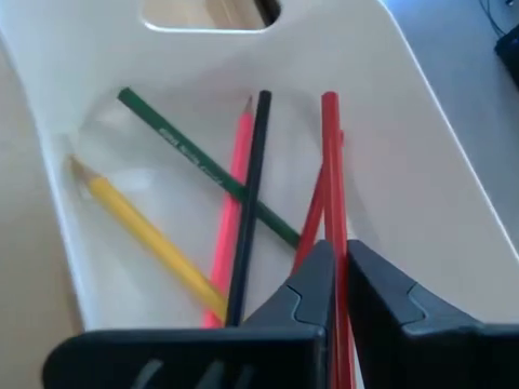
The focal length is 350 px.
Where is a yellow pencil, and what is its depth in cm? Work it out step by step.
Pixel: (147, 231)
Endpoints: (69, 157), (226, 312)
Size in the image = sqrt((226 - 69)**2 + (312 - 157)**2) = 221 px
Real size ~ 9.3 cm
Distance from the camera = focal length * real size / size in the image = 350 * 9.3 / 221 = 14.7 cm
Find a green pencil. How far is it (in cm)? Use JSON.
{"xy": [205, 165], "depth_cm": 15.8}
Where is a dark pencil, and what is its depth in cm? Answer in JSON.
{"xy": [249, 205], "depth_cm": 15.8}
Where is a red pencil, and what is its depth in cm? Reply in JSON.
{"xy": [329, 172], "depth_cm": 11.0}
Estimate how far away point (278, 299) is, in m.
0.07
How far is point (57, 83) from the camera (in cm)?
11.9
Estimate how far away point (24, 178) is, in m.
0.14
